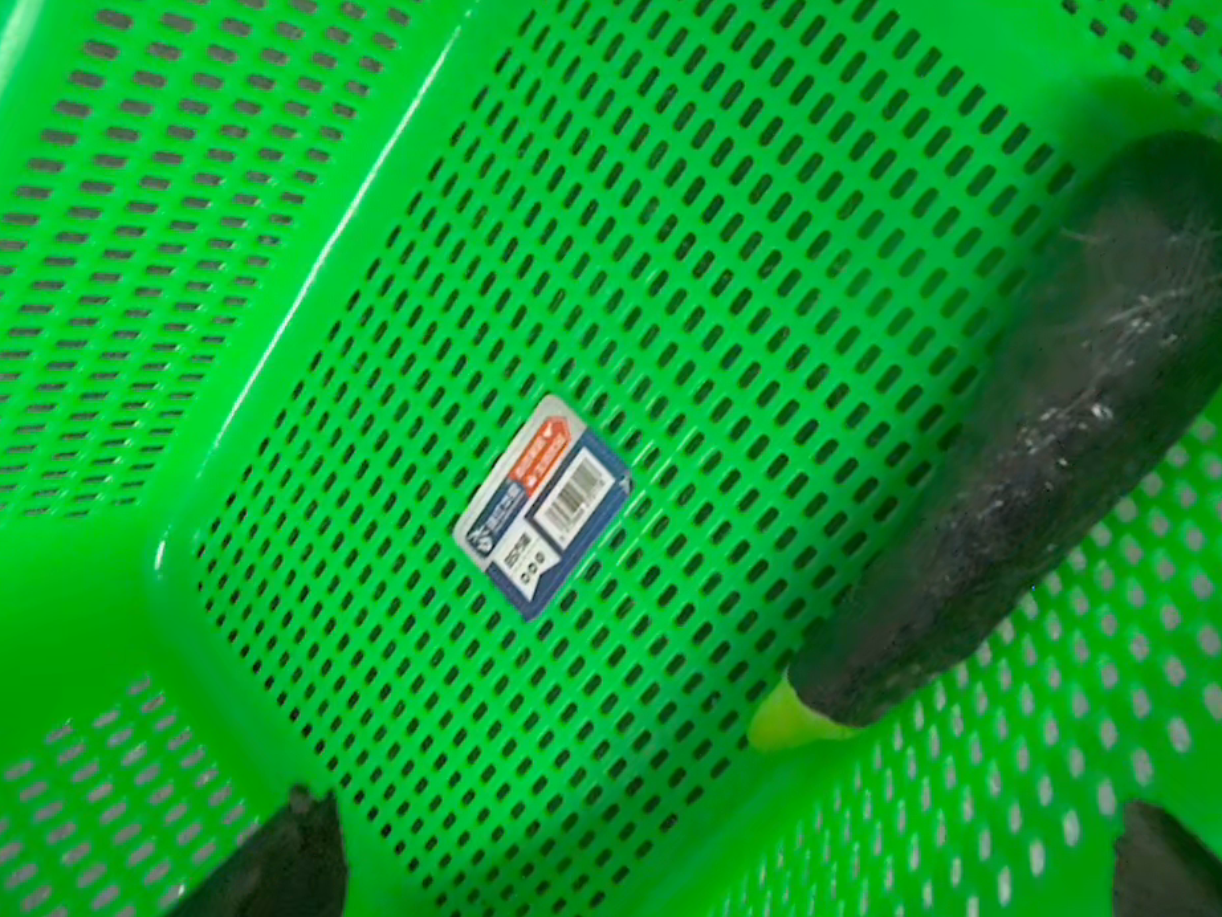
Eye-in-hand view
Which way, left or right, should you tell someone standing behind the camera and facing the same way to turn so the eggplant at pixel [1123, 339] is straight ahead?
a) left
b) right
b
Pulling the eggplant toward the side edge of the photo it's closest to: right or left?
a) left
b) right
b
